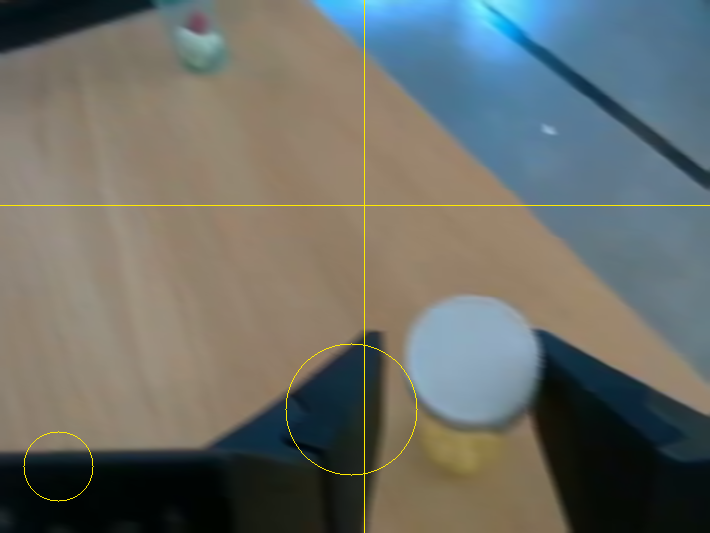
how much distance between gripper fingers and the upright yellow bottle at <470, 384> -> roughly 2.2 centimetres
